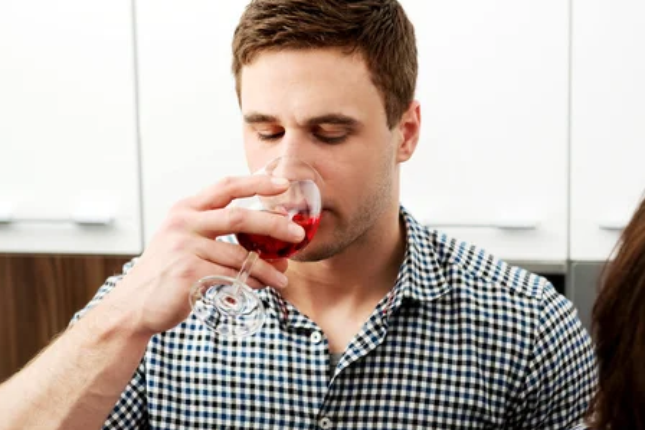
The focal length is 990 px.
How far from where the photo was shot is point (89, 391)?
115 centimetres

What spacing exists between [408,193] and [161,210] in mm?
469

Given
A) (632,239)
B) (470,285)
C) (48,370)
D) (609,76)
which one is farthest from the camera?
(609,76)

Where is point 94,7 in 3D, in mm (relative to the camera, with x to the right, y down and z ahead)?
(-426, -387, 1878)

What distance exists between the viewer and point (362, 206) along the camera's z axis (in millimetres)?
1312

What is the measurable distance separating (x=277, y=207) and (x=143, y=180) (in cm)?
86

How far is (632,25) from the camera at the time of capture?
1.75m

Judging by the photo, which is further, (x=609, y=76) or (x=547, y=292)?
(x=609, y=76)

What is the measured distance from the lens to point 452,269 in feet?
4.62

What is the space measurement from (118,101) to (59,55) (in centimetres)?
14

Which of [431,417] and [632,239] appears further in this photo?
[431,417]

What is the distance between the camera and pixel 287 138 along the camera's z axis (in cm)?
125

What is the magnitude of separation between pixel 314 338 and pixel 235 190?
1.13 feet

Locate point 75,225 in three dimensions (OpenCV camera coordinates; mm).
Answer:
(-476, 20, 1926)

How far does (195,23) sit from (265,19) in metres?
0.59

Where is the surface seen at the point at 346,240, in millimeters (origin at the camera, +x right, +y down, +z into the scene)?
(31, 34, 1300)

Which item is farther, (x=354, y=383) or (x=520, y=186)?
(x=520, y=186)

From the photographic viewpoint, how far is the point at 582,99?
1767 mm

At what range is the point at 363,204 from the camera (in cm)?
131

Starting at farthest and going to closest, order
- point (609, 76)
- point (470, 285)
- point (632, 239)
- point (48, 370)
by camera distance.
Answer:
point (609, 76)
point (470, 285)
point (48, 370)
point (632, 239)

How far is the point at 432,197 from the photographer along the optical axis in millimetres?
1834

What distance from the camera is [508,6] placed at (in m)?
1.77

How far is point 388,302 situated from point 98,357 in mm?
409
